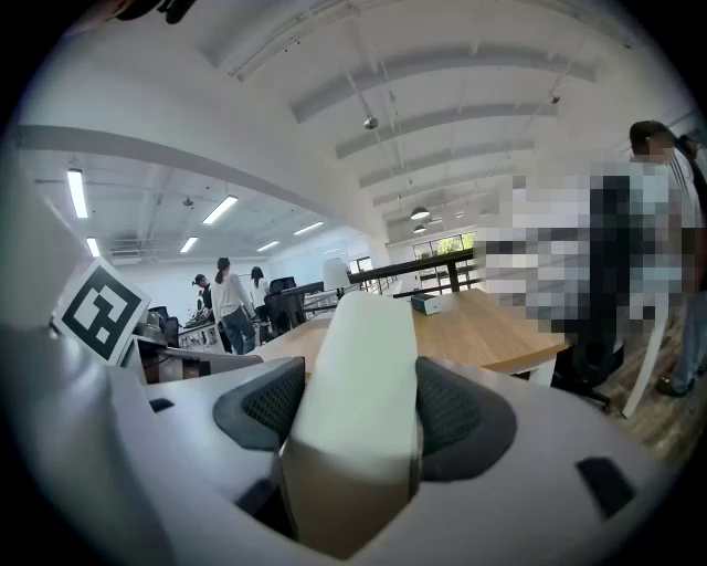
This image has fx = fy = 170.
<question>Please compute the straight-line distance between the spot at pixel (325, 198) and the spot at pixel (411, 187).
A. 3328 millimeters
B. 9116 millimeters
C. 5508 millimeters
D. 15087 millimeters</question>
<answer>A</answer>
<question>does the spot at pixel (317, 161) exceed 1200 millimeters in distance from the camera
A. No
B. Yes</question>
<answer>B</answer>
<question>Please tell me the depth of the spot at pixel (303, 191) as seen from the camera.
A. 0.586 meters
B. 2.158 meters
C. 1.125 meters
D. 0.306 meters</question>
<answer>B</answer>
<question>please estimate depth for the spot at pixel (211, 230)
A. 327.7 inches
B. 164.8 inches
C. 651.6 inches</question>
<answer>B</answer>
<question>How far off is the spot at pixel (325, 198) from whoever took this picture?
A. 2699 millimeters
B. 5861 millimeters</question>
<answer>A</answer>
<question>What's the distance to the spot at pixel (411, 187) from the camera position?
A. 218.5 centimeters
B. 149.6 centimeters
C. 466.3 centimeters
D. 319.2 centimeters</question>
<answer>C</answer>
